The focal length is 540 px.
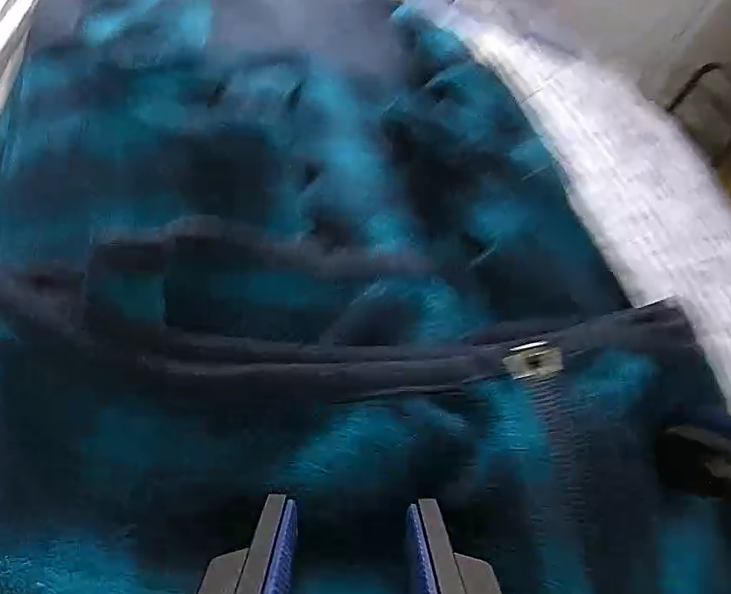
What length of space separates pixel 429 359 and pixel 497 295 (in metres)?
0.077

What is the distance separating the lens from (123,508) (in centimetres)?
10.6

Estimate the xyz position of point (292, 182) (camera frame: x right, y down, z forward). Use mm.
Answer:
(-26, -42, 188)

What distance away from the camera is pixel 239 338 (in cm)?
14.2

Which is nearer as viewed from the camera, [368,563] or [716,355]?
[368,563]

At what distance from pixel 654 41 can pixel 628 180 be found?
1873 mm

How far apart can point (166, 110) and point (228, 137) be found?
1.14 inches

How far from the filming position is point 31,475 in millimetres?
102

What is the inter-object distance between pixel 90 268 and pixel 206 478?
6.7 centimetres

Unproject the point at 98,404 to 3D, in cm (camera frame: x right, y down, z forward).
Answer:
(-6.4, 2.4, 11.4)

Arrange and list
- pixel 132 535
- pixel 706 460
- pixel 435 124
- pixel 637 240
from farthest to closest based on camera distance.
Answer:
pixel 637 240, pixel 435 124, pixel 706 460, pixel 132 535

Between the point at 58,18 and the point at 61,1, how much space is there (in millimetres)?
35

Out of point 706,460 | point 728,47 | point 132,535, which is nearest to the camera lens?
point 132,535

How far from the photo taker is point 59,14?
225mm

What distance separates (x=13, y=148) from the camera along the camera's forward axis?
16.3cm

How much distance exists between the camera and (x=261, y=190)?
177 mm

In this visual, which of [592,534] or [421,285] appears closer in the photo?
[592,534]

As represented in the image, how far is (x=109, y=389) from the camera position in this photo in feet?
0.381

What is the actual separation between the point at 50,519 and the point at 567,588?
0.131 metres

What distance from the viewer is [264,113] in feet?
0.641

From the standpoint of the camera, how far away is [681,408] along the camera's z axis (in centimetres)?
16.1

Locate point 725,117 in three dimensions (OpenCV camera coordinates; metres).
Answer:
(1.414, -0.772, 1.684)

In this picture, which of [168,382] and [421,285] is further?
[421,285]
